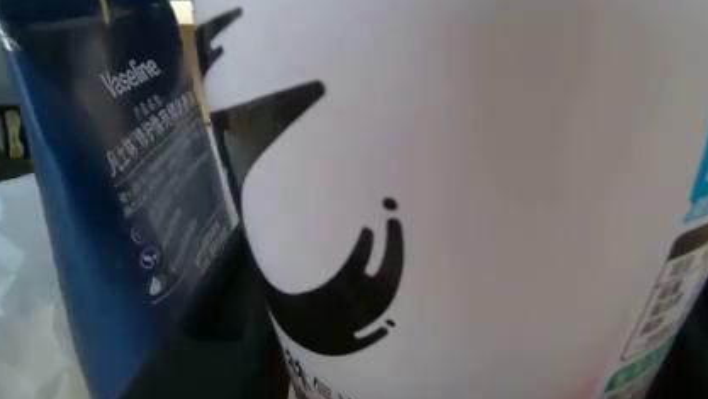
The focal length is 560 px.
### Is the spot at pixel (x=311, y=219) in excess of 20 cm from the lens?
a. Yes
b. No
b. No

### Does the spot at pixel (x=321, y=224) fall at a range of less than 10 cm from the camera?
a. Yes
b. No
a. Yes

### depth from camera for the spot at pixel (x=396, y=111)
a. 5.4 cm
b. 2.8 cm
a. 5.4 cm

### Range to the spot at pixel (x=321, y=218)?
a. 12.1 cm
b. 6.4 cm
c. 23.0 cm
b. 6.4 cm

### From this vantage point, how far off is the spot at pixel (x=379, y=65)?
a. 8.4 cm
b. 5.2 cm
b. 5.2 cm

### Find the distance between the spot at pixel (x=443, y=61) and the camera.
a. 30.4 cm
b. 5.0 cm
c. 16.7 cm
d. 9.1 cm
b. 5.0 cm

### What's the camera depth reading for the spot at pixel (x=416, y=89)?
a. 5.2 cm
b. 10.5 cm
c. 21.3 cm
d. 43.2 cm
a. 5.2 cm

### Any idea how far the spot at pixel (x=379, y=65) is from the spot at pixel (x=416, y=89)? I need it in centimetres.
0.4 cm

